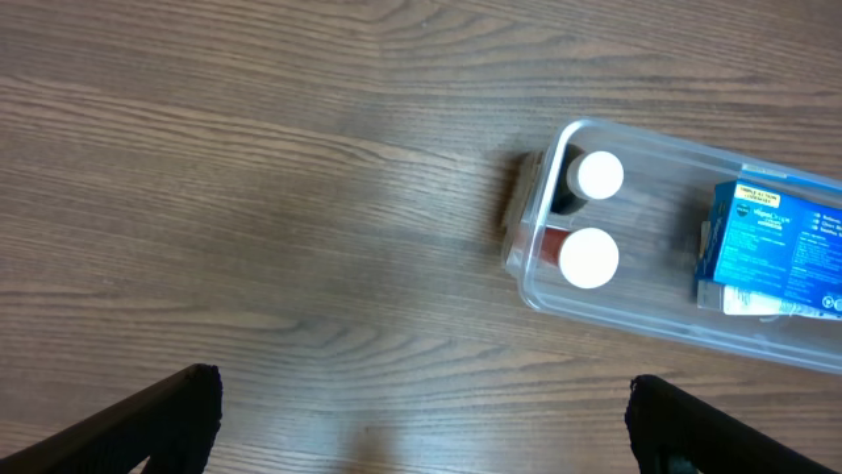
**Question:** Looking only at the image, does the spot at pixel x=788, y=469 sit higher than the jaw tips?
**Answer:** No.

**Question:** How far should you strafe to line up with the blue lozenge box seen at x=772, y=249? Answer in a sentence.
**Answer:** To line the gripper up with the blue lozenge box seen at x=772, y=249, it needs to move 27.4 centimetres to the right.

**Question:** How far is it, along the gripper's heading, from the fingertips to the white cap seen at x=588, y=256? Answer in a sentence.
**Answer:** Ignoring sideways offset, the white cap seen at x=588, y=256 is ahead of the fingertips along the tool axis by 14.3 centimetres.

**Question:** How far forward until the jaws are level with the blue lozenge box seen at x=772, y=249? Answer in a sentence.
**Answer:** In the pointing direction, the distance still to close between the jaws and the blue lozenge box seen at x=772, y=249 is 22.3 centimetres.

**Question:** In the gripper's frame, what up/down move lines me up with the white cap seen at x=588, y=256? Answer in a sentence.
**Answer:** The up/down move of the end effector in its own frame that lines it up with the white cap seen at x=588, y=256 is 4.4 centimetres down.

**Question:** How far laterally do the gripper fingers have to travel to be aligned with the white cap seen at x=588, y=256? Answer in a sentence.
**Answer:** For the fingers to line up with the white cap seen at x=588, y=256, the hand should shift 9.5 centimetres to the right.

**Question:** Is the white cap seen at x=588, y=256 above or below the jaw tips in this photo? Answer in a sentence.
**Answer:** In the photo, the white cap seen at x=588, y=256 is above the jaw tips.

